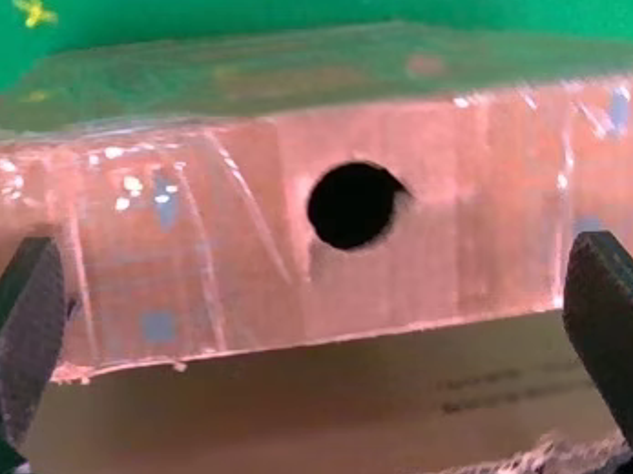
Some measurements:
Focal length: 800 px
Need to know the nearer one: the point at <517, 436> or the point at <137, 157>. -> the point at <137, 157>
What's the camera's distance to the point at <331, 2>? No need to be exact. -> about 0.37 meters
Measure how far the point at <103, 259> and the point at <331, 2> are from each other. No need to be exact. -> about 0.25 meters
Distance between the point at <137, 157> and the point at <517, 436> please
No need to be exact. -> about 0.15 meters
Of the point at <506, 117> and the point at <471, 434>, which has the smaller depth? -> the point at <506, 117>
